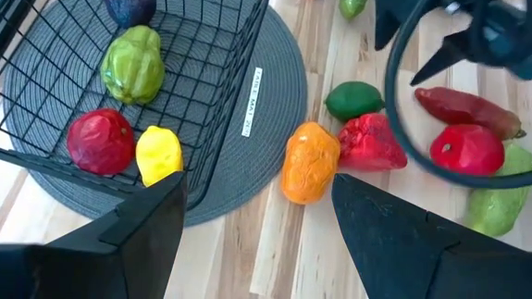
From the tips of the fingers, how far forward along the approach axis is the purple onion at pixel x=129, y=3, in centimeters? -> I'd say 28.3 centimeters.
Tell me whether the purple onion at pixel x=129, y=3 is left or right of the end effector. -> Pretty sure it's left.
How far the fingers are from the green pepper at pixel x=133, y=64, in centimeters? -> Roughly 25.6 centimeters.
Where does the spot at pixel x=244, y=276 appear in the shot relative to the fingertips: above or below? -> In the shot, the spot at pixel x=244, y=276 is below the fingertips.
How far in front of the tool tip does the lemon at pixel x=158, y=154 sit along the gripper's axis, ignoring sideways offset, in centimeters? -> Looks like 17.9 centimeters.
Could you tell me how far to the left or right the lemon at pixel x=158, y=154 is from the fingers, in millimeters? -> 91 millimeters to the left to line up with the lemon at pixel x=158, y=154.
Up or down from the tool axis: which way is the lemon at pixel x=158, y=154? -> In the end effector's frame, pointing straight at the lemon at pixel x=158, y=154 requires the gripper to move down.
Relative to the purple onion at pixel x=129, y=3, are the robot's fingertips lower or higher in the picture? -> In the picture, the robot's fingertips appear lower than the purple onion at pixel x=129, y=3.
